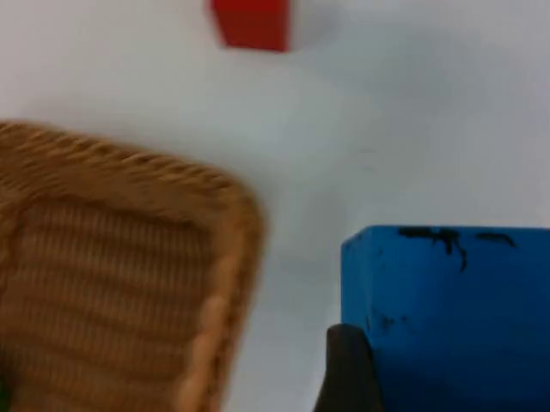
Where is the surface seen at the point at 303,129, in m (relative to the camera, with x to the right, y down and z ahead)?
(0.021, -0.063, 0.361)

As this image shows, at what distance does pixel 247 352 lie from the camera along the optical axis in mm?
330

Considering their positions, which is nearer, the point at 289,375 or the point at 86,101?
the point at 289,375

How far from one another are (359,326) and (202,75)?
29.3 centimetres

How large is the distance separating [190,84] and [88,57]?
79mm

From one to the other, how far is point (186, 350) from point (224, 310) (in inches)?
2.36

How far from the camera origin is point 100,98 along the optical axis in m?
0.38

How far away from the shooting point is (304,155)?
0.36 metres

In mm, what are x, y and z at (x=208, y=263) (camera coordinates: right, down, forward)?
(-41, 27, 329)

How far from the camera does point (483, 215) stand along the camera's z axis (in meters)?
0.34

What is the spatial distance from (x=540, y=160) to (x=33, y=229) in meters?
0.33

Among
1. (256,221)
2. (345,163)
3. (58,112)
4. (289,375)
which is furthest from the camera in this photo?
(58,112)

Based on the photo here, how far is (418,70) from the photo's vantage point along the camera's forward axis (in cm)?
36.5

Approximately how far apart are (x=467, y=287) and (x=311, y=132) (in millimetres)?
264

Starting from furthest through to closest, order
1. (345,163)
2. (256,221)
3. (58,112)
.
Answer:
1. (58,112)
2. (345,163)
3. (256,221)

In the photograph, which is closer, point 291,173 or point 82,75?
point 291,173

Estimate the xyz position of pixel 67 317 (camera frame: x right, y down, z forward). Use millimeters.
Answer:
(-128, 60, 328)

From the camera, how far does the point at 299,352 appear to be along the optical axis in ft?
1.07

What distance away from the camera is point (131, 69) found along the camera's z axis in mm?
380

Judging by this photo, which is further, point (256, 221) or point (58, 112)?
point (58, 112)

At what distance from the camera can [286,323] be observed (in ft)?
1.09

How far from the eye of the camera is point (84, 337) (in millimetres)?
325

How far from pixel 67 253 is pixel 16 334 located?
0.06m
